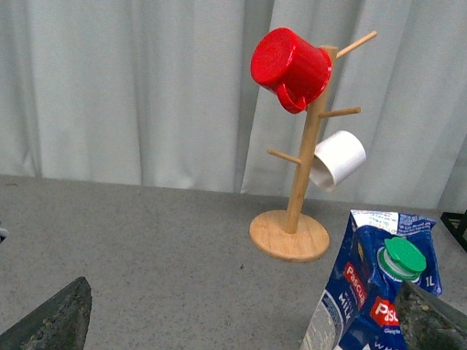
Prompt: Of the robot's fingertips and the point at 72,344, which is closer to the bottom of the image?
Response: The point at 72,344

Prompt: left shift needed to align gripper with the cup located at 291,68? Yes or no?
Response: No

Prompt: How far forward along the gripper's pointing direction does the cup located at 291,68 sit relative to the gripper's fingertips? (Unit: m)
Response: 0.350 m

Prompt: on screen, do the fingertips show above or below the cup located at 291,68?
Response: Below

